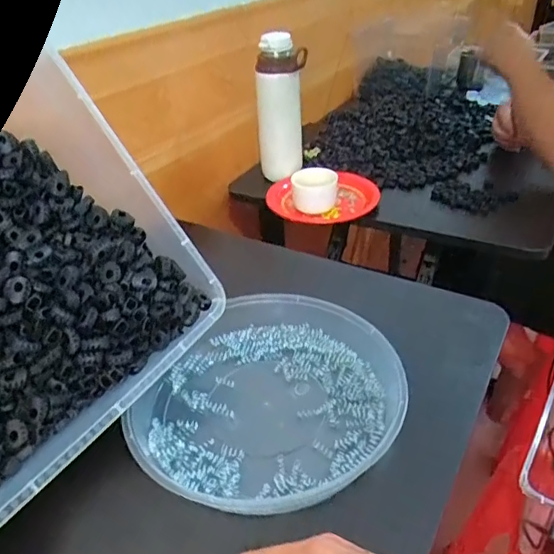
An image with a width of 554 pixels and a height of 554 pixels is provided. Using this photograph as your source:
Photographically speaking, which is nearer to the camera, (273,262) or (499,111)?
(273,262)

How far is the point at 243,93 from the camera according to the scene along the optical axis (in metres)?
0.810

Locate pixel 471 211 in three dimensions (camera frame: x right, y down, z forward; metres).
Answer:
(0.279, -0.094, 0.730)

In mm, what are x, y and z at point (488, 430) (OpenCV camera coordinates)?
(517, 376, 1241)

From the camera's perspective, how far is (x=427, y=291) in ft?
1.921

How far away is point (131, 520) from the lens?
1.246ft

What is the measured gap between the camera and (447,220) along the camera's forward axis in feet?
2.336

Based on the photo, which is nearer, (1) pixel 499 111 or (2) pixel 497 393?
(1) pixel 499 111

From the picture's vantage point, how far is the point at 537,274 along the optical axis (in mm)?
902

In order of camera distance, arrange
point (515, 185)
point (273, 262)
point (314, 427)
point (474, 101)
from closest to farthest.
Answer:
point (314, 427), point (273, 262), point (515, 185), point (474, 101)

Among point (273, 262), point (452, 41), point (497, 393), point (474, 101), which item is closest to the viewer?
point (273, 262)

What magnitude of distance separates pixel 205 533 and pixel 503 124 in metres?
0.799

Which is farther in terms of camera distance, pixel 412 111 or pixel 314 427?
pixel 412 111

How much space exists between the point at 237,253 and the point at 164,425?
0.956 feet

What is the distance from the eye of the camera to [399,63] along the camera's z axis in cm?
124.5

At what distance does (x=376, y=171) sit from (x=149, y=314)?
20.23 inches

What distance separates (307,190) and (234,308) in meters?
0.266

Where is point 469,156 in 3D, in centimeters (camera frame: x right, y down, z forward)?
(33.5, -20.9, 88.1)

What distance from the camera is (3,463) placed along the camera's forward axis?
0.356m

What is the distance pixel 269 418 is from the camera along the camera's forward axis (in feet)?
1.458

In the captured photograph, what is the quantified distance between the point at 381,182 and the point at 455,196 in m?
0.118

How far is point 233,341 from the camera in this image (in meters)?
0.520

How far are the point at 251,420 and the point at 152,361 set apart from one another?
3.92 inches
